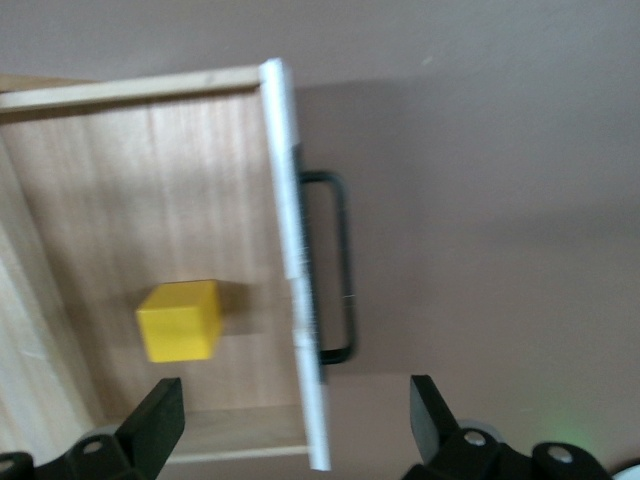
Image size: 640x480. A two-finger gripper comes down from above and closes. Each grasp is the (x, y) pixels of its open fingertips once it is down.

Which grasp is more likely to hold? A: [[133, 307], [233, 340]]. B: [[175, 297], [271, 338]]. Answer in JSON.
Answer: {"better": "A", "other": "finger_hits_object"}

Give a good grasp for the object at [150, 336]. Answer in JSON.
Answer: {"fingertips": [[135, 324], [236, 303]]}

